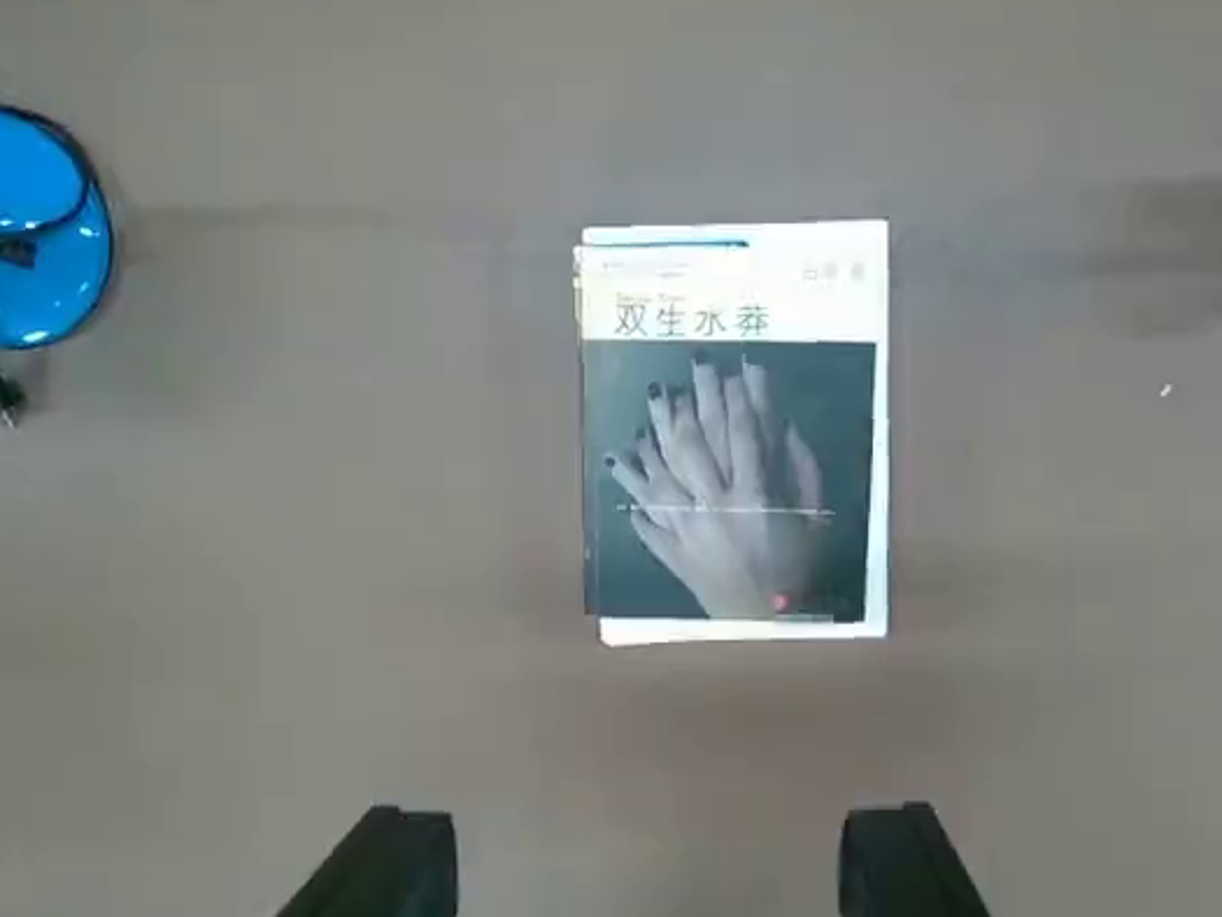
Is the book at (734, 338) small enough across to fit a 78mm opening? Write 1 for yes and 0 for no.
0

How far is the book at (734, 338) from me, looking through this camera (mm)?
494

